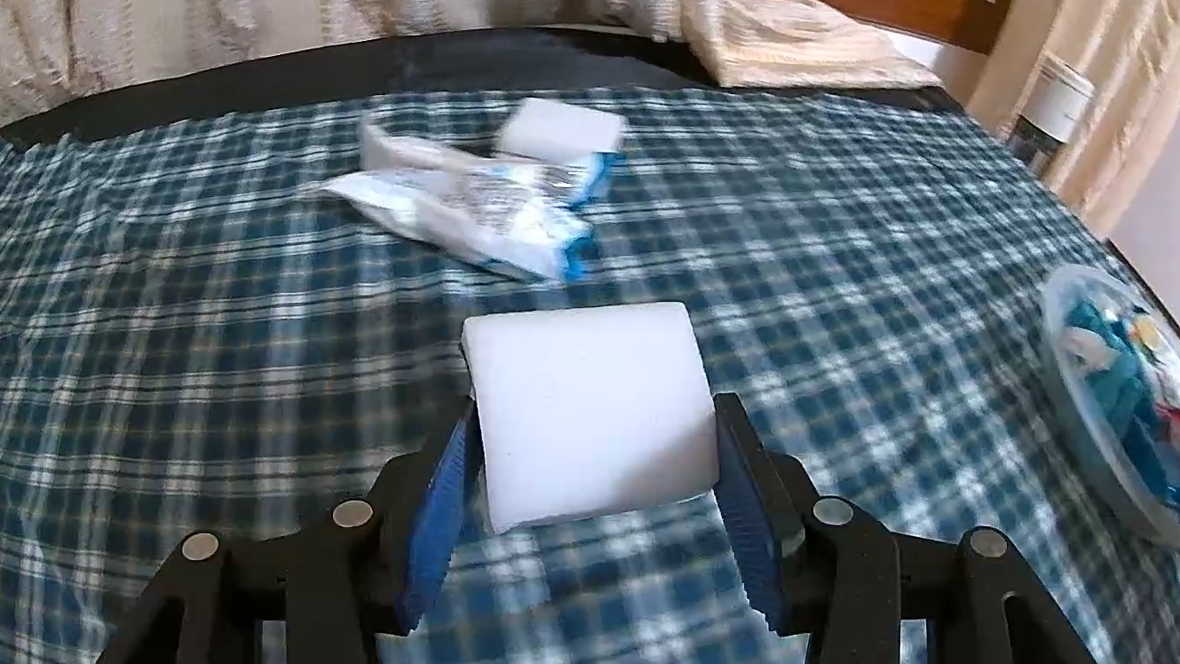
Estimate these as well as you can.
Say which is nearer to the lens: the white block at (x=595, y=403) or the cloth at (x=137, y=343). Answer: The white block.
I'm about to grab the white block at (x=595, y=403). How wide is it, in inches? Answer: Approx. 1.9 inches.
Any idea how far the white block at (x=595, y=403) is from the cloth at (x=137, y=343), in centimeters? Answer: Approx. 20.9 centimeters.
